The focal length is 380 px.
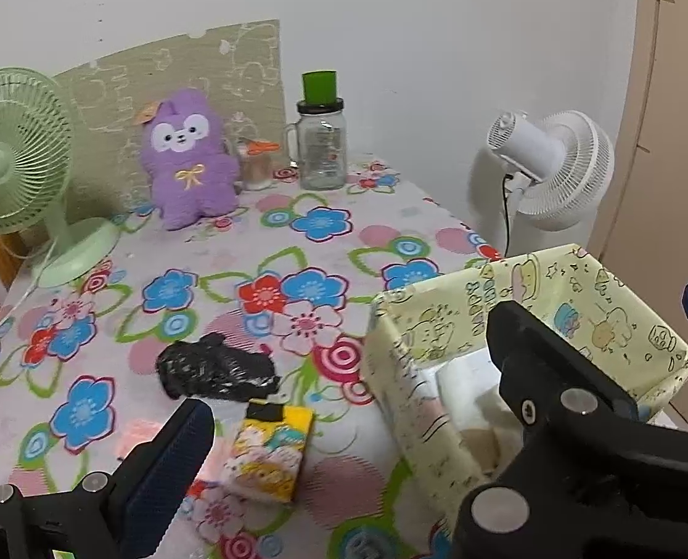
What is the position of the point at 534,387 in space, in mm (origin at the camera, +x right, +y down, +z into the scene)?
(37, 21, 65)

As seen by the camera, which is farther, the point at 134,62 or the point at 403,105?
the point at 403,105

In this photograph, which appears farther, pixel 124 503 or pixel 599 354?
pixel 599 354

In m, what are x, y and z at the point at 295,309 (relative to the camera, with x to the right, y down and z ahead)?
(-0.050, 0.031, 0.386)

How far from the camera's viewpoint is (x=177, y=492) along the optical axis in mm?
83

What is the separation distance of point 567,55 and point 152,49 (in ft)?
3.170

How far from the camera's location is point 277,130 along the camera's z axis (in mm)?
660

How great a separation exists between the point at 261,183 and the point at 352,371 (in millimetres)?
416

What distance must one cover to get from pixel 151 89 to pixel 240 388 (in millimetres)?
528

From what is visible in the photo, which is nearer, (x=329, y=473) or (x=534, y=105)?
(x=329, y=473)

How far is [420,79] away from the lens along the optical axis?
2.275 feet

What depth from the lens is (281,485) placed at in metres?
0.218

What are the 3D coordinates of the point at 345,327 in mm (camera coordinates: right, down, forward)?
(1, 46, 362)

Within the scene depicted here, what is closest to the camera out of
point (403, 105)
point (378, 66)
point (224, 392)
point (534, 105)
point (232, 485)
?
point (232, 485)

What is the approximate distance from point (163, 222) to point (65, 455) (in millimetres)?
402

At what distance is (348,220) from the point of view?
0.523m

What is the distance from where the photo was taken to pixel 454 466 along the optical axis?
15.9cm

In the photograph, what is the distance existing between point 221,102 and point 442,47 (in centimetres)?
45.4

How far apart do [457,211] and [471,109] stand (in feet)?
0.894

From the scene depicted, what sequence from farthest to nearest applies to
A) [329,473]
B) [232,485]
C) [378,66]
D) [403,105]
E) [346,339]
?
1. [403,105]
2. [378,66]
3. [346,339]
4. [329,473]
5. [232,485]

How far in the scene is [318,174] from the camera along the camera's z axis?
1.919 feet

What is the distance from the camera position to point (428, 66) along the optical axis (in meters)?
0.679

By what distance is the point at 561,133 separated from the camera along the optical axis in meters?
0.696
